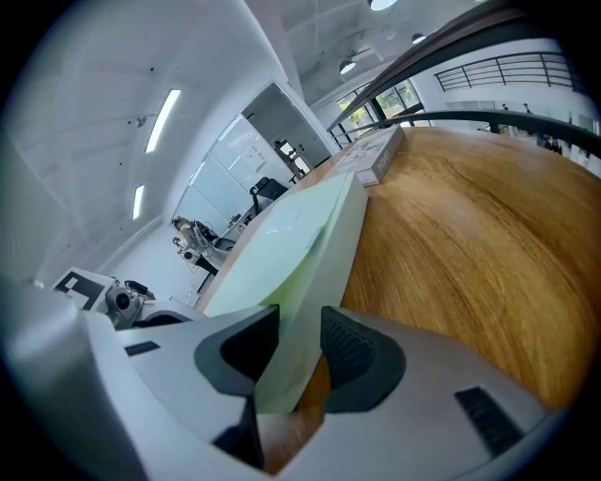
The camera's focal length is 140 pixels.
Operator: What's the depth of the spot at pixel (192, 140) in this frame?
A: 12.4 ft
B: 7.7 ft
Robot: B
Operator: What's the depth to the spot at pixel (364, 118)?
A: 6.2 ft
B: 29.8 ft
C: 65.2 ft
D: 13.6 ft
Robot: D
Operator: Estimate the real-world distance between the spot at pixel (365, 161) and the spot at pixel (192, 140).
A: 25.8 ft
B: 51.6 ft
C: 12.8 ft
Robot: C
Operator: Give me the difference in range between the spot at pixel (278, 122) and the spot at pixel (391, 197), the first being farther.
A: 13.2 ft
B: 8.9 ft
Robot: A
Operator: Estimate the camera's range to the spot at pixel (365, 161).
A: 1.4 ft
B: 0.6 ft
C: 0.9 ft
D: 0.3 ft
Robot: C
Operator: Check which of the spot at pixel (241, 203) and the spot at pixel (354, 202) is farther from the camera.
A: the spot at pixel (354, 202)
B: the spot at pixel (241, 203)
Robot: B
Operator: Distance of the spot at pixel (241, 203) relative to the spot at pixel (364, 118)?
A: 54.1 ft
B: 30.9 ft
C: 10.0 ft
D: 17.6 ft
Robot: D
